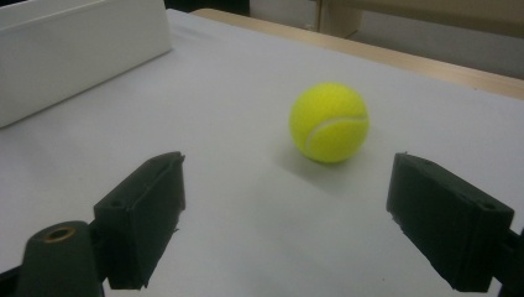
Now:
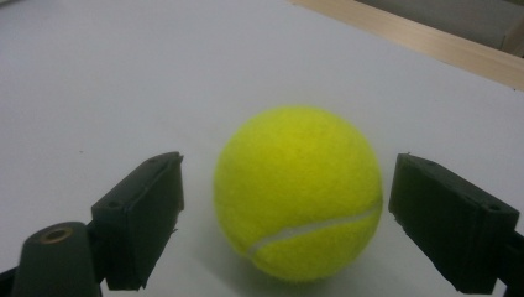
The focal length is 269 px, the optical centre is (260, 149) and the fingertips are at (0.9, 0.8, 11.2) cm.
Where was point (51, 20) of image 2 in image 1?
[178, 65]
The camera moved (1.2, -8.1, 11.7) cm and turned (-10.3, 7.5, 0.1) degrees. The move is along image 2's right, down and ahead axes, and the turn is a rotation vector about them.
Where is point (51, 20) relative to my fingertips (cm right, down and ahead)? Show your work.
Match in image 1: (178, 65)
Lens distortion: small
Without the rotation = (178, 65) rotated by (10.3, -7.5, -0.1) degrees = (129, 2)
Shift in x = 129 − 51 = 78 px
Pixels from centre = 129 − 260 = -131 px
Depth = (focal length × move right − pixels from centre × move ahead) / shift = (269 × 1.2 − (-131) × 11.7) / 78 = (322.8 − (-1532.7)) / 78 = 1855.5 / 78 = 23.8 cm
Right of the camera ≈ -18.8 cm
Down from the camera ≈ -11.4 cm
From the fingertips = (right, down, depth) − fingertips = (-18.8, -11.4, 23.8) − (0.9, 0.8, 11.2) = (-19.7, -12.2, 12.6) cm
Between the fingers? no
